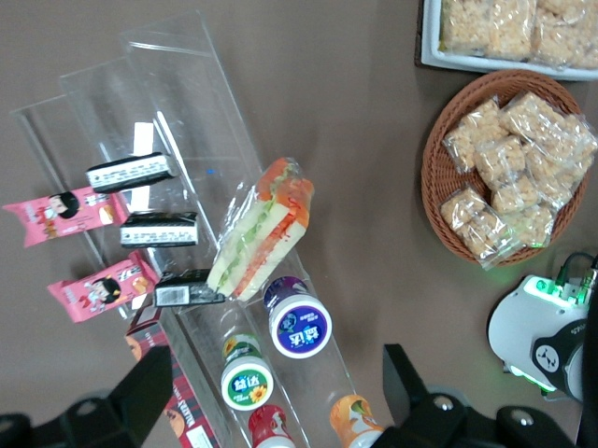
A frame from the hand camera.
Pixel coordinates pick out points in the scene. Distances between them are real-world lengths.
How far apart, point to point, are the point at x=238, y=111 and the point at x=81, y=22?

approx 21.5cm

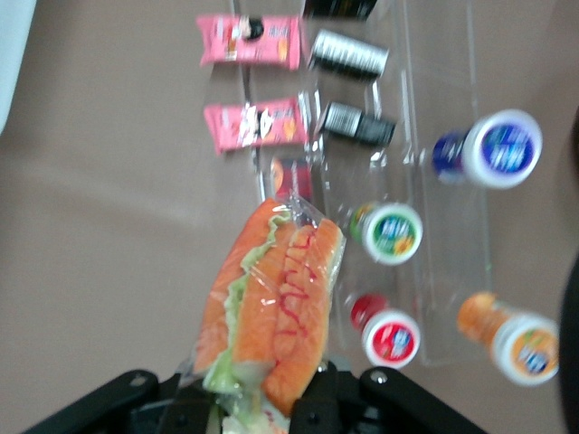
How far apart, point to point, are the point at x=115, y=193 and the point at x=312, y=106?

approx 30.4cm

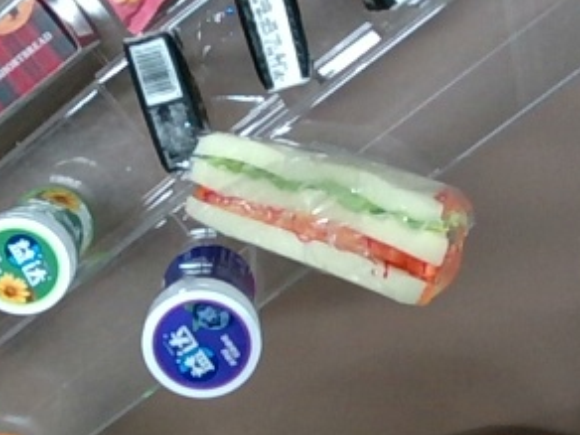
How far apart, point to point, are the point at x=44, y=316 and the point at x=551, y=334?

approx 39.8cm

